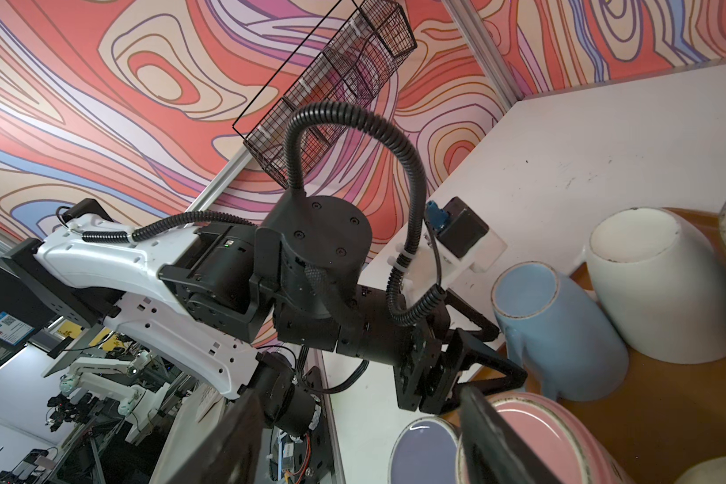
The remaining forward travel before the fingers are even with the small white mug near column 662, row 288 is 3.9 inches.
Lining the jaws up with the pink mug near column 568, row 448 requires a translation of 4.5 inches to the right and 3.1 inches down.
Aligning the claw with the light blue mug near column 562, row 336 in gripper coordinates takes 6.5 inches to the right and 3.3 inches down.
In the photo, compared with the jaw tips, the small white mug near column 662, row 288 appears higher.
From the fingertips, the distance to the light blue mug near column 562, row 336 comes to 8.5 inches.
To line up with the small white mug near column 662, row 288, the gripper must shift right.
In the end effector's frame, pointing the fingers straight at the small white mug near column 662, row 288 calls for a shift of 8.2 inches to the right and 1.3 inches down.
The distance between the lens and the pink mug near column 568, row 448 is 6.2 inches.
